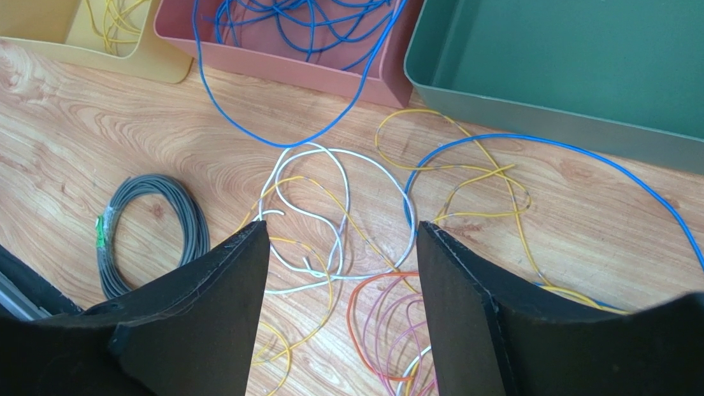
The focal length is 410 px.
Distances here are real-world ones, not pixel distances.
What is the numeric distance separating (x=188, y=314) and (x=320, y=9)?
0.984ft

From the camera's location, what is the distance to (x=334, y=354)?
0.286 m

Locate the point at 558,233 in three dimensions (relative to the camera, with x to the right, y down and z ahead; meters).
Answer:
(0.124, 0.021, 0.248)

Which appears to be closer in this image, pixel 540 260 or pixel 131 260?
pixel 540 260

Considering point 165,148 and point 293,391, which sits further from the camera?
point 165,148

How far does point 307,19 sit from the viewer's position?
1.079ft

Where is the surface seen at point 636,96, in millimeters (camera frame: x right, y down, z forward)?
(167, -60, 241)

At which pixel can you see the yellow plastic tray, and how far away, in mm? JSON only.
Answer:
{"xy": [103, 56], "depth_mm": 328}

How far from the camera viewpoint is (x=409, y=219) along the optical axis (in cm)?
27.8

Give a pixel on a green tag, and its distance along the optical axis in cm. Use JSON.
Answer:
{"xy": [100, 232], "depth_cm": 36.3}

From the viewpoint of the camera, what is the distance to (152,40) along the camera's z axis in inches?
12.47

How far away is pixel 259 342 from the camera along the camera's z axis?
30.8 cm

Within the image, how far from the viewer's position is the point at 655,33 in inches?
9.51

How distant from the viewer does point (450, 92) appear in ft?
0.724

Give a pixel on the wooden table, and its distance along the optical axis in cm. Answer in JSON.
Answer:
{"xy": [46, 123], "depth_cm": 42.9}

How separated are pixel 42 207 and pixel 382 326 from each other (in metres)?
0.375

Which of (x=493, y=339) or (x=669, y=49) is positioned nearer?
(x=493, y=339)

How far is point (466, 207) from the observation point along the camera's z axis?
268mm

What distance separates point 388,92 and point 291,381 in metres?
0.212

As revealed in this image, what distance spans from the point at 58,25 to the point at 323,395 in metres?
0.457
